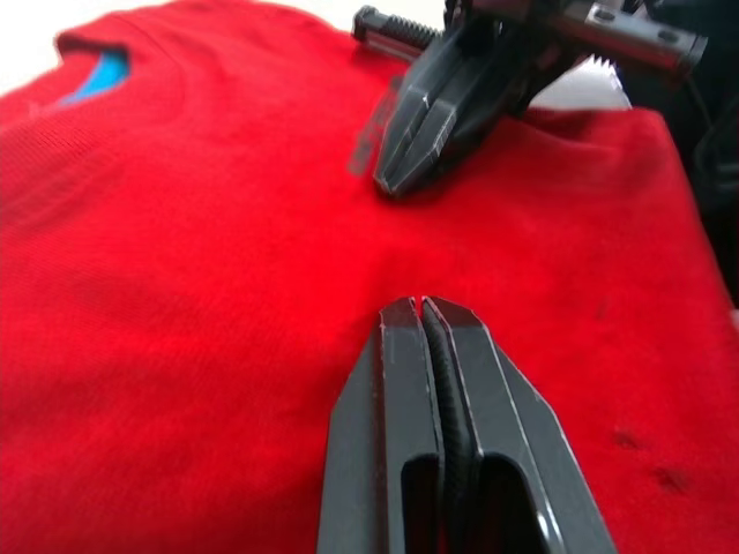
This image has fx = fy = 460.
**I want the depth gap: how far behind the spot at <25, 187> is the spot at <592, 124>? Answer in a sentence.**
With the spot at <25, 187> set to zero depth, the spot at <592, 124> sits at 49 millimeters.

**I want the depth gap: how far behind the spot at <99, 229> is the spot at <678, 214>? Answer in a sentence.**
With the spot at <99, 229> set to zero depth, the spot at <678, 214> sits at 25 millimeters.

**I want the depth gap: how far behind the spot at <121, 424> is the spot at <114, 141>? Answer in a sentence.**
With the spot at <121, 424> set to zero depth, the spot at <114, 141> sits at 48 millimeters.

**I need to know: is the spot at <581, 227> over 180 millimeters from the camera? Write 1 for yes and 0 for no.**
0

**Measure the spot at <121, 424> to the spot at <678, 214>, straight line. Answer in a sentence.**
In the real scene, the spot at <121, 424> and the spot at <678, 214> are separated by 151 millimeters, point to point.

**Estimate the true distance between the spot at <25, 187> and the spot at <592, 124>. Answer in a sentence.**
The 3D distance between the spot at <25, 187> and the spot at <592, 124> comes to 179 millimeters.

